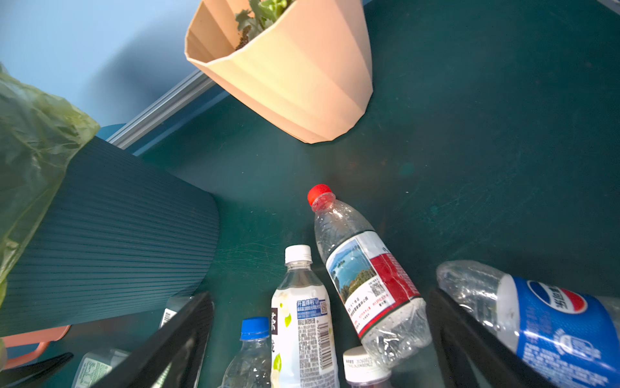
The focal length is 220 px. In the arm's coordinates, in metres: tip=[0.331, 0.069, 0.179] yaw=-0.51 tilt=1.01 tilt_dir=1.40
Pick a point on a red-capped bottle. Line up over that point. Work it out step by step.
Red-capped bottle: at (382, 299)
Going straight down, the gripper lands at: (366, 300)
Offset right in the picture ≈ 0.013 m
Offset up in the picture ≈ 0.000 m
Picture right, in the arm's axes = (cos(yaw), sin(yaw)) = (cos(-0.51), sin(-0.51)) = (0.873, -0.488)
Picture up, in the arm's axes = (-sin(yaw), cos(yaw)) = (0.488, 0.873)
Move = offset right * picture right + offset up * picture up = 0.013 * (0.873, -0.488) + 0.000 * (0.488, 0.873) = (0.011, -0.006) m
New position = tip + move = (0.331, 0.069) + (0.011, -0.006) = (0.342, 0.063) m
Length of the move = sqrt(0.011^2 + (-0.006)^2) = 0.013 m
Already lined up (within 0.02 m)? 0.013 < 0.02, so yes
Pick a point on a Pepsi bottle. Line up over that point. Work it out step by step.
Pepsi bottle: at (558, 326)
Going straight down, the gripper lands at: (366, 300)
Offset right in the picture ≈ 0.111 m
Offset up in the picture ≈ -0.014 m
Picture right, in the arm's axes = (cos(yaw), sin(yaw)) = (cos(-0.51), sin(-0.51)) = (0.873, -0.488)
Picture up, in the arm's axes = (-sin(yaw), cos(yaw)) = (0.488, 0.873)
Move = offset right * picture right + offset up * picture up = 0.111 * (0.873, -0.488) + (-0.014) * (0.488, 0.873) = (0.090, -0.066) m
New position = tip + move = (0.331, 0.069) + (0.090, -0.066) = (0.421, 0.003) m
Length of the move = sqrt(0.090^2 + (-0.066)^2) = 0.112 m
Already lined up (within 0.02 m)? 0.112 >= 0.02, so no
